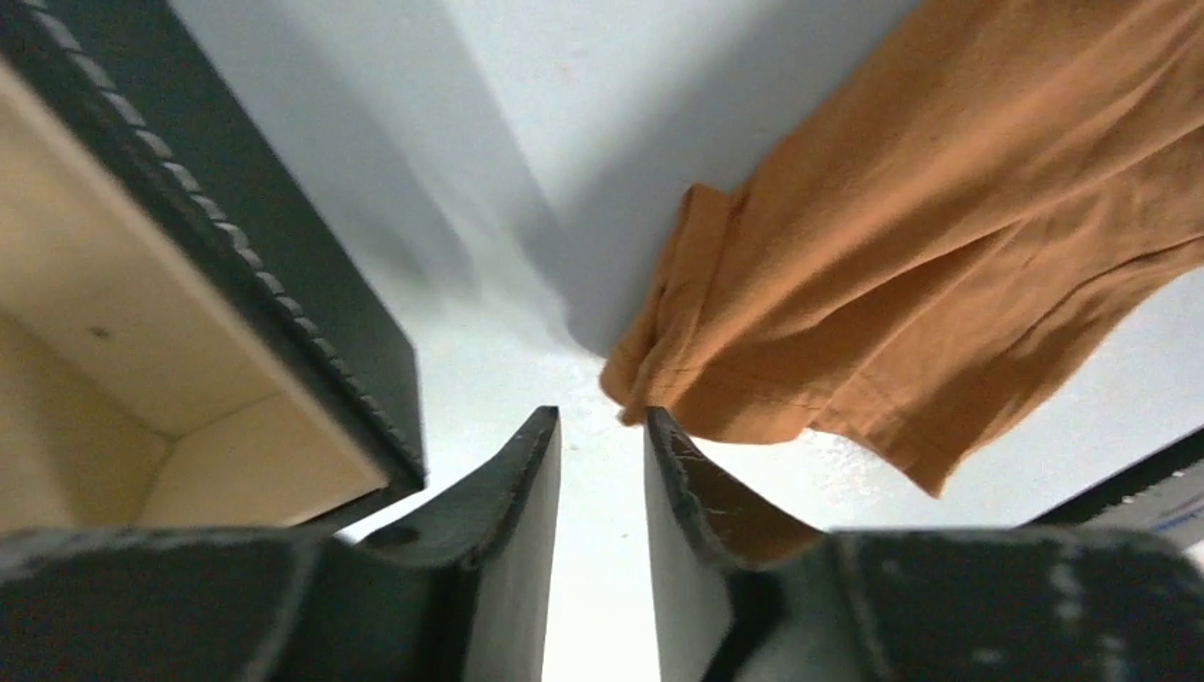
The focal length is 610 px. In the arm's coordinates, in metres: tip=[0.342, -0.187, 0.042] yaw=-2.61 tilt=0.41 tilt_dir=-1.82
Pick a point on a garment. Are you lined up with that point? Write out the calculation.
Garment: at (896, 287)
Where the gripper would land: (567, 349)
Offset right in the picture ≈ 0.089 m
Offset up in the picture ≈ 0.017 m
Picture right, in the arm's axes = (cos(yaw), sin(yaw)) = (cos(-2.61), sin(-2.61)) = (-0.862, -0.507)
Picture up, in the arm's axes = (-sin(yaw), cos(yaw)) = (0.507, -0.862)
Move = offset right × picture right + offset up × picture up = 0.089 × (-0.862, -0.507) + 0.017 × (0.507, -0.862) = (-0.068, -0.060) m
Target = tip + move = (0.342, -0.187) + (-0.068, -0.060) = (0.274, -0.247) m
Length of the move = √((-0.068)² + (-0.060)²) = 0.091 m
Lined up (within 0.02 m)? 0.091 ≥ 0.02, so no
